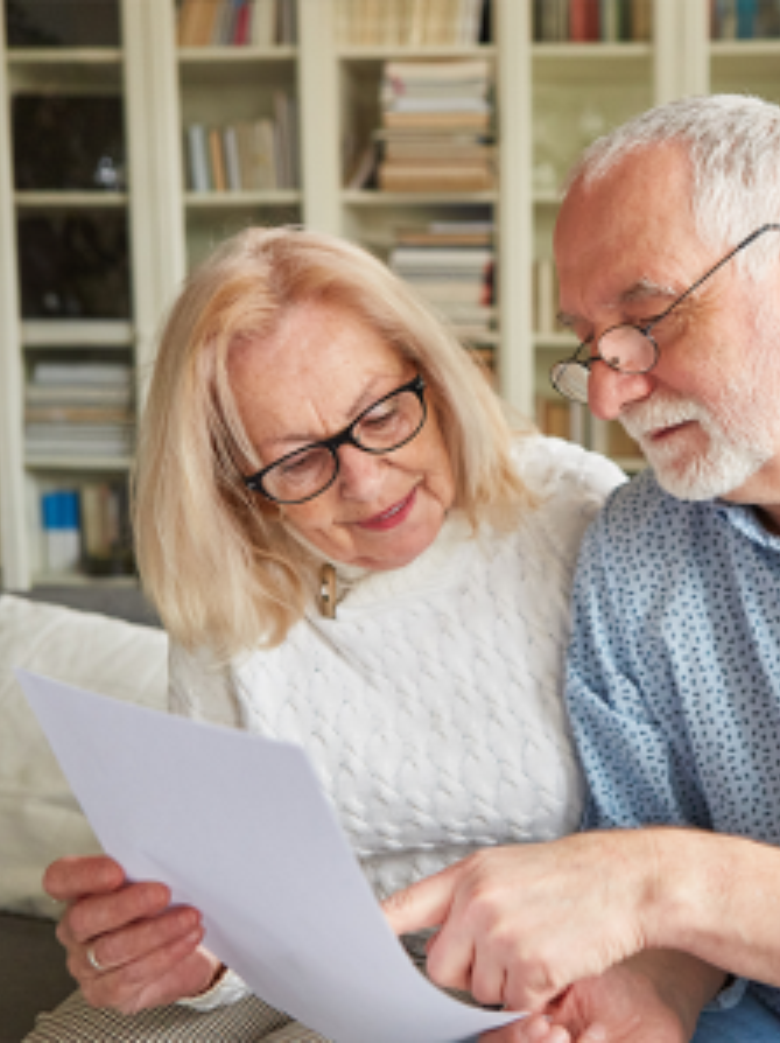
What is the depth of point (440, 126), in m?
3.543
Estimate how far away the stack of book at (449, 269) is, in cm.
362.9
